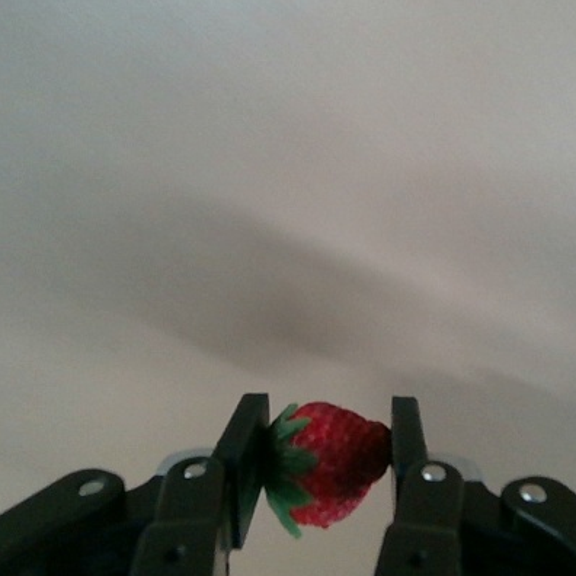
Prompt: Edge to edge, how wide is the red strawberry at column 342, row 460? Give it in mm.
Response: 30mm

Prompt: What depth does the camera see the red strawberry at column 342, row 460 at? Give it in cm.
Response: 13.7cm

